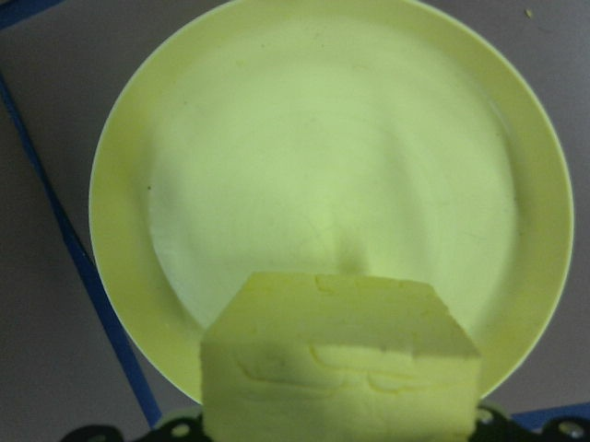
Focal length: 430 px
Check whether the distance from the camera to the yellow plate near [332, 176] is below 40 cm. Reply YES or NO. YES
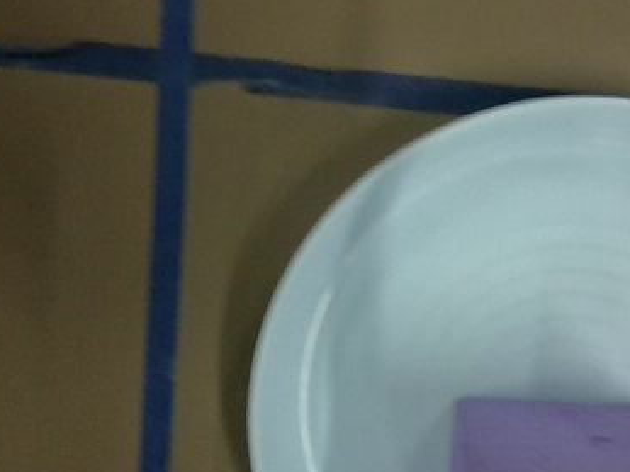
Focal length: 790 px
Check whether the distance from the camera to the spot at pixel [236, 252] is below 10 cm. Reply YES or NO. NO
